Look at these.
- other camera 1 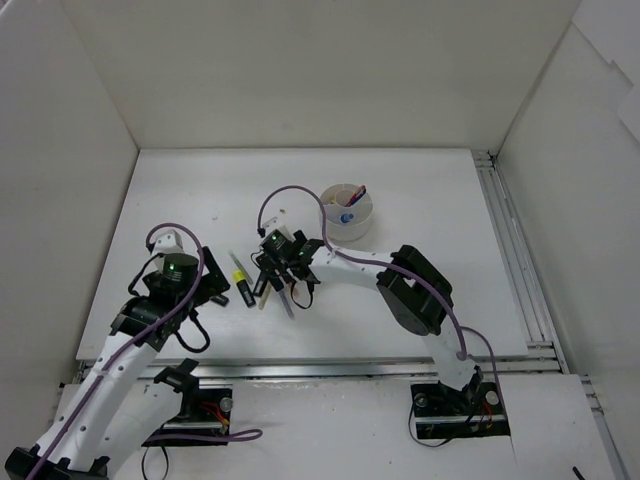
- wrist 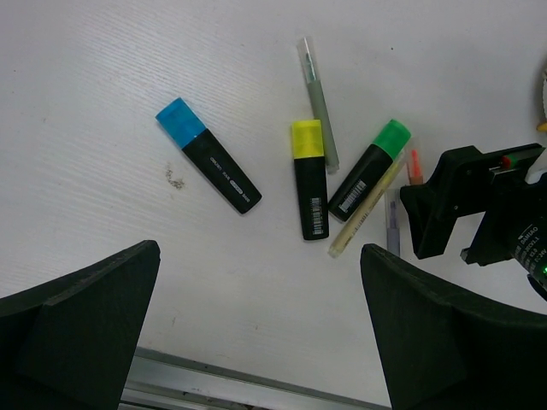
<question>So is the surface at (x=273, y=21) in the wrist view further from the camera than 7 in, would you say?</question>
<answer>Yes</answer>
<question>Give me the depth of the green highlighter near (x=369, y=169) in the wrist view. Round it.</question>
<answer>12 in</answer>
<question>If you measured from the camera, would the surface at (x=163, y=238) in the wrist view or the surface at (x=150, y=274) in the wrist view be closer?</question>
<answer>The surface at (x=150, y=274) in the wrist view</answer>
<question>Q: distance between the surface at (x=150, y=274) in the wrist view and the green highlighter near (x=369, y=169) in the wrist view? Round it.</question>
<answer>9 in</answer>
